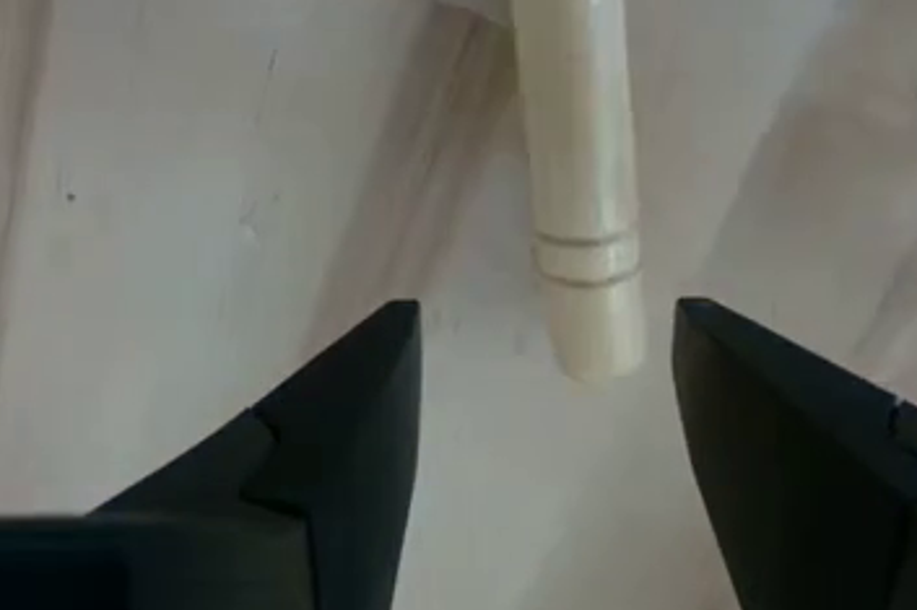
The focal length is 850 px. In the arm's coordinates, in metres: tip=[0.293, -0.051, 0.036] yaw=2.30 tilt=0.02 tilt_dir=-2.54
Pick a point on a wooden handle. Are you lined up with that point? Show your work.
Wooden handle: pixel (565, 76)
Where the gripper would land: (549, 251)
Gap right in the image ~ 0.002 m
Gap up in the image ~ 0.029 m
Image right, in the arm's axes = (cos(yaw), sin(yaw)) = (cos(2.30), sin(2.30)) = (-0.666, 0.746)
Image up, in the arm's axes = (-sin(yaw), cos(yaw)) = (-0.746, -0.666)
Move = gap right * image right + gap up * image up = 0.002 * (-0.666, 0.746) + 0.029 * (-0.746, -0.666) = (-0.023, -0.018) m
New position = tip + move = (0.293, -0.051) + (-0.023, -0.018) = (0.270, -0.069) m
Distance to move = sqrt((-0.023)**2 + (-0.018)**2) = 0.029 m
Lined up (within 0.02 m)? 0.029 >= 0.02, so no
